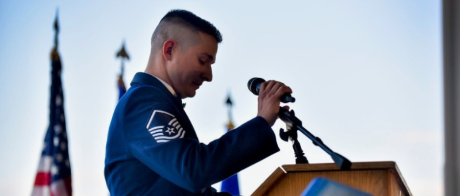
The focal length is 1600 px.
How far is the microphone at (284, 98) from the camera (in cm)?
486.1
